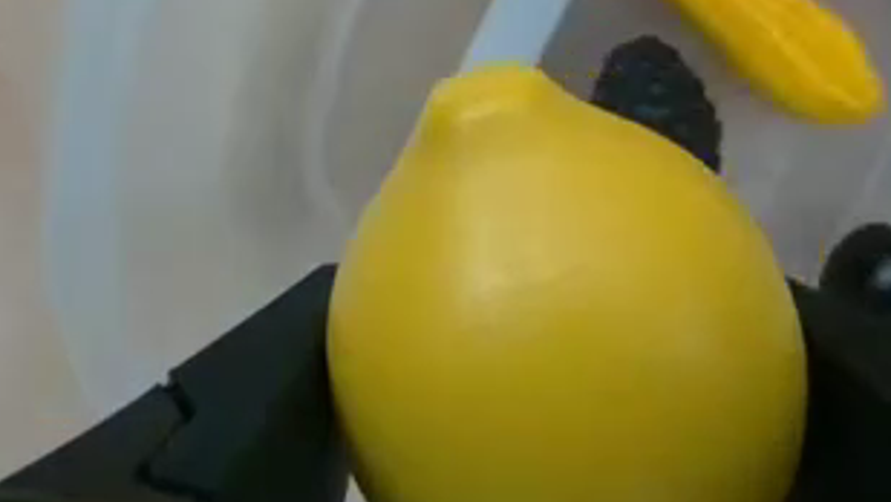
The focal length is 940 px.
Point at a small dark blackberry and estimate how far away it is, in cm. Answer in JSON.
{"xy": [653, 90], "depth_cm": 17.1}
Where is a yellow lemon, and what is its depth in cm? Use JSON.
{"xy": [569, 367], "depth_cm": 7.8}
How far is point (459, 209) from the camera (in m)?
0.085
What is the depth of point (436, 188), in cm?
8.8
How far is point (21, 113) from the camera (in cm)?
18.6
